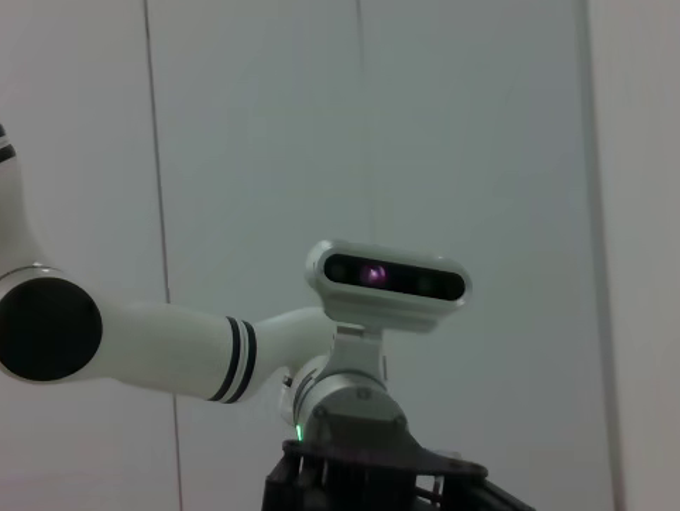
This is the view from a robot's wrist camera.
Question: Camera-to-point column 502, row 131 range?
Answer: approx. 144 centimetres

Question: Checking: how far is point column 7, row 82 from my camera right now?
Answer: approx. 156 centimetres

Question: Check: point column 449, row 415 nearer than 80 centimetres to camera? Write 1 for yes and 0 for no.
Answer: 0

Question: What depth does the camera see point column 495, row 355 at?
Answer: approx. 143 centimetres

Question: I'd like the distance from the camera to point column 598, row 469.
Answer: approx. 140 centimetres

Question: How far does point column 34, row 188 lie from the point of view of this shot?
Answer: approx. 155 centimetres

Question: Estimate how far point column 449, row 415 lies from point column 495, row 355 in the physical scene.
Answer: approx. 13 centimetres

